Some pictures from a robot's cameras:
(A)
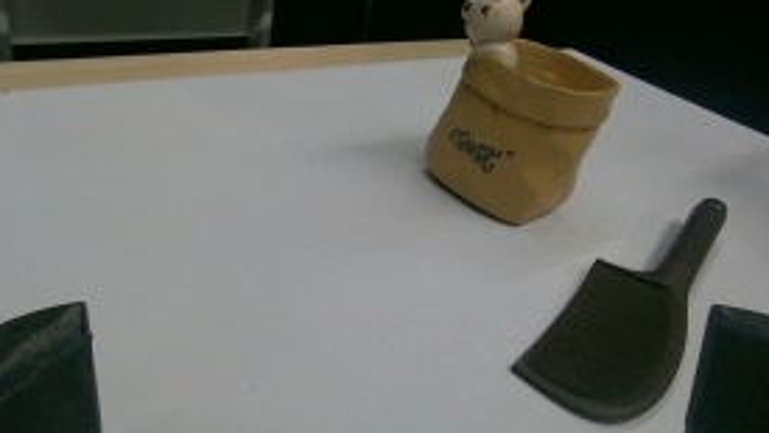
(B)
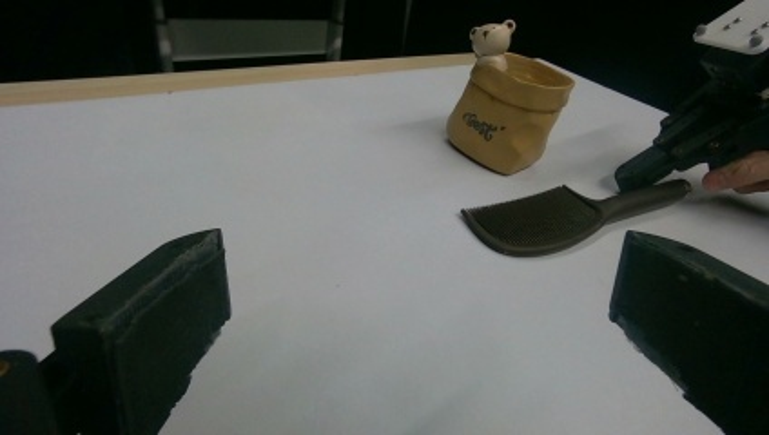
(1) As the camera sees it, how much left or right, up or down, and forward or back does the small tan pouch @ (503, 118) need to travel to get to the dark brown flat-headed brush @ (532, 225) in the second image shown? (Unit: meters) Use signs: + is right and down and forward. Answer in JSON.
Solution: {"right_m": 0.011, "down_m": 0.081, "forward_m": -0.031}
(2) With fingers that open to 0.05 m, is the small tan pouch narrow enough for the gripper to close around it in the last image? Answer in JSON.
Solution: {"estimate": false}
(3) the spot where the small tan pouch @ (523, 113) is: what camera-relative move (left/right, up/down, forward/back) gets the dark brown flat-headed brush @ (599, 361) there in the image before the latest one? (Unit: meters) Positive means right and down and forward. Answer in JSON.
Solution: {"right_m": -0.015, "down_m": -0.115, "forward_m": 0.051}
